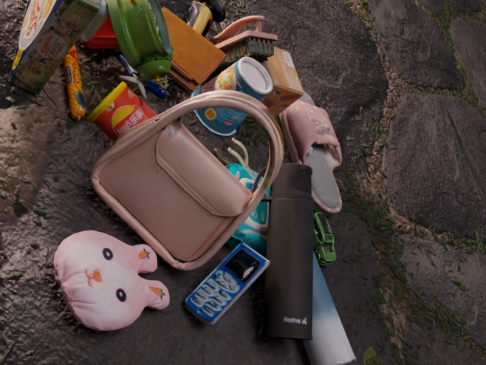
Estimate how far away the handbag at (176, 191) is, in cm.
84.5
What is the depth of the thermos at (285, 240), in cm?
95.5
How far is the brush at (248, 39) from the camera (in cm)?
113.9
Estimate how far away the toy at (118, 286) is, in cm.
79.5
